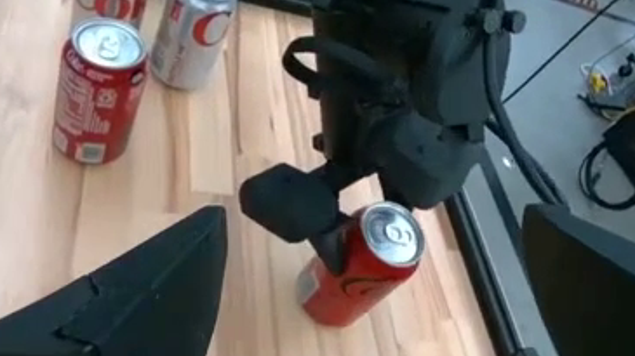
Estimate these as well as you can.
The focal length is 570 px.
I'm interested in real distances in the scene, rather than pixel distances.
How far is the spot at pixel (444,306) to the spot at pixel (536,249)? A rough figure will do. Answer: Best guess: 49 cm.
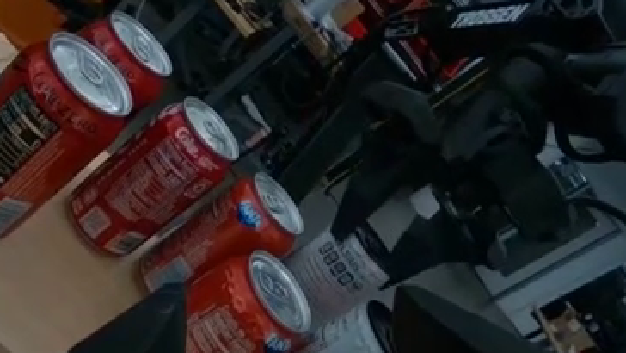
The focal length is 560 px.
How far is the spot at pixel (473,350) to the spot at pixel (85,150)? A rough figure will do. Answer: Best guess: 25 cm.
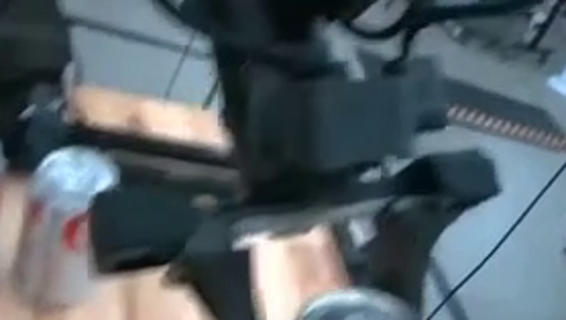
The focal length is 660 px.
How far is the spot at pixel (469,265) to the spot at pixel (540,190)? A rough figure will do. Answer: Best guess: 87 cm.
